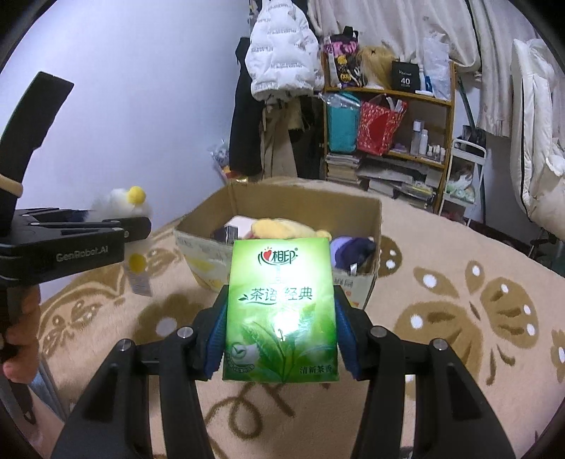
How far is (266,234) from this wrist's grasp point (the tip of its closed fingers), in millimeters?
154

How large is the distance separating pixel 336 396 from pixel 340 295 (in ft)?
0.530

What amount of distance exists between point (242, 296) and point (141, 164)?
1195mm

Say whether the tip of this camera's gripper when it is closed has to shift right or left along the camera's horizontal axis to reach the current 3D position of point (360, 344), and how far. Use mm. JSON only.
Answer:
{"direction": "right", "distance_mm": 28}

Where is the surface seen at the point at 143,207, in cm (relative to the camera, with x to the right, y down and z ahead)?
(-11.6, -2.3, 15.5)

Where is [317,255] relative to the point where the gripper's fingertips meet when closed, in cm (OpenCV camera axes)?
(1.7, -2.6, -2.1)

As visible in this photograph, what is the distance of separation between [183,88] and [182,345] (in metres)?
1.340

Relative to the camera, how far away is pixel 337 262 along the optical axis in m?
0.256

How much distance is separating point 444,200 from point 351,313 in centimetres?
112.4

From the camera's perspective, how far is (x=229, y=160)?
3.915 ft

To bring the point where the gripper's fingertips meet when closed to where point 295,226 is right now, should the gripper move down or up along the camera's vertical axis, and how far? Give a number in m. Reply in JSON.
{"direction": "up", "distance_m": 0.047}

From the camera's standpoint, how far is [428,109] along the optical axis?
2.828 feet

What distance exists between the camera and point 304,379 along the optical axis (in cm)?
7.9

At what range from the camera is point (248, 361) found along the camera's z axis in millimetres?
83

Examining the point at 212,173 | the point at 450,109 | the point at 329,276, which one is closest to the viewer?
the point at 329,276

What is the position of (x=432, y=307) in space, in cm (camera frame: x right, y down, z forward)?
(21.5, 10.4, 24.6)

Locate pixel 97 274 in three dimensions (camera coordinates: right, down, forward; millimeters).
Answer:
(-408, 89, 347)

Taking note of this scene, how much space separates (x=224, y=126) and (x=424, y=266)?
131.8 cm

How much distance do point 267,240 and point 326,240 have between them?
1.22 inches

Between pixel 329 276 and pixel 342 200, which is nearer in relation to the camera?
pixel 329 276

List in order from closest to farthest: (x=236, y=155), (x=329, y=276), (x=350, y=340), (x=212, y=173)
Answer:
(x=350, y=340) → (x=329, y=276) → (x=236, y=155) → (x=212, y=173)

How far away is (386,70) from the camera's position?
766mm

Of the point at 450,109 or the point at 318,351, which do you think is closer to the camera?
the point at 318,351

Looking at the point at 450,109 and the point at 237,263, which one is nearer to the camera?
the point at 237,263

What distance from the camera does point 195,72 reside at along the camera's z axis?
3.092 ft

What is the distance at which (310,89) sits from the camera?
82.7 centimetres

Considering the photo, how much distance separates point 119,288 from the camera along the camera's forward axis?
0.322 m
